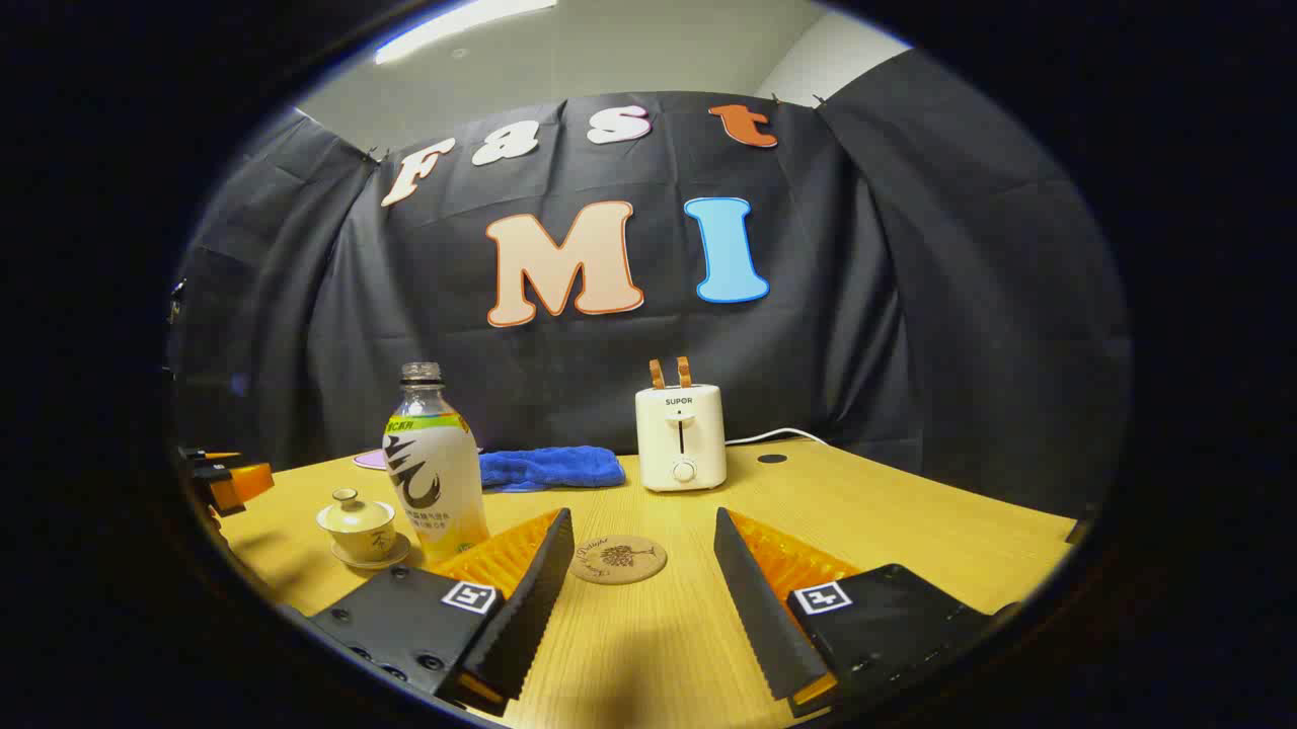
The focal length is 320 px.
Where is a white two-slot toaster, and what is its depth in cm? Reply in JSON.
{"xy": [681, 435], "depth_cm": 46.1}
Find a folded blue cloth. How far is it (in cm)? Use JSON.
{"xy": [550, 470], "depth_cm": 51.1}
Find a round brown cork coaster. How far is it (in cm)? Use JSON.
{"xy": [616, 559], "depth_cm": 26.7}
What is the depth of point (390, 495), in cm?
39.8
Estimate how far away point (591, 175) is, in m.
0.722
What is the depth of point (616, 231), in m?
0.718
